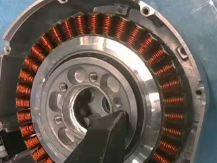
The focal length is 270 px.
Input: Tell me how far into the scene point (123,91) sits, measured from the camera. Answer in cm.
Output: 10.6 centimetres
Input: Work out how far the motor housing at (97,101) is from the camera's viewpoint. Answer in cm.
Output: 11.5 centimetres
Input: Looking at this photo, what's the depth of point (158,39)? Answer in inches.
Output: 4.1 inches
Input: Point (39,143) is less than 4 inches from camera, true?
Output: no
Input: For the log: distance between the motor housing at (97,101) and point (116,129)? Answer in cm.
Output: 2.4 centimetres
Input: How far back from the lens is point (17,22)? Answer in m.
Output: 0.123 metres
